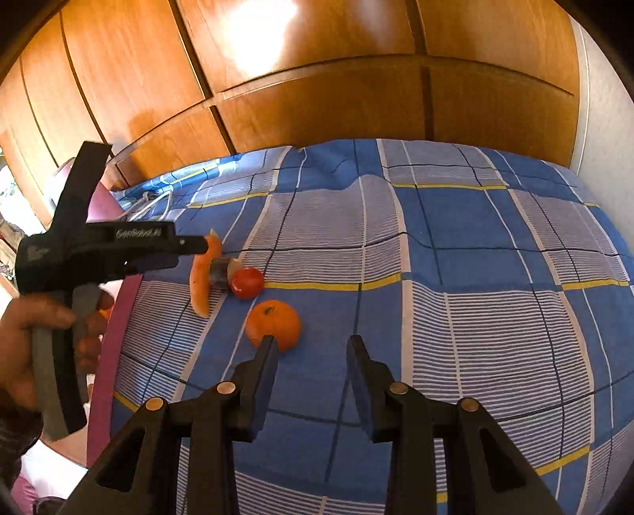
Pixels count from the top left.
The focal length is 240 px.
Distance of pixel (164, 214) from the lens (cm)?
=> Pixel (164, 214) sits about 38.9 cm away.
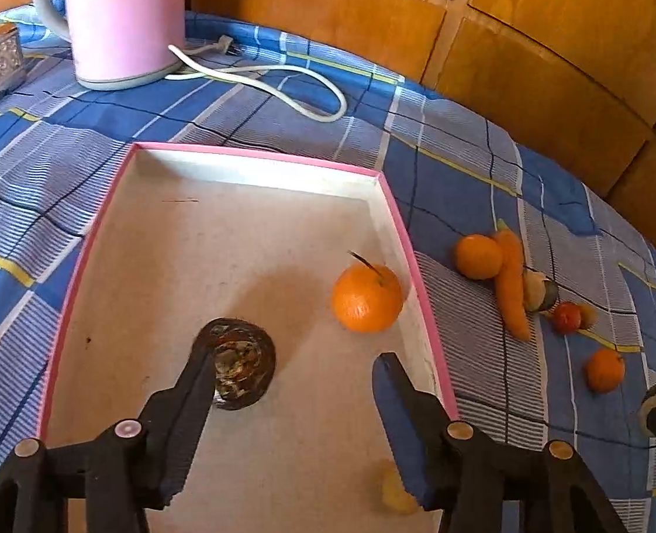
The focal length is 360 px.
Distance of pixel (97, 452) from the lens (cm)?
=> Pixel (97, 452) sits about 6.0 cm away.
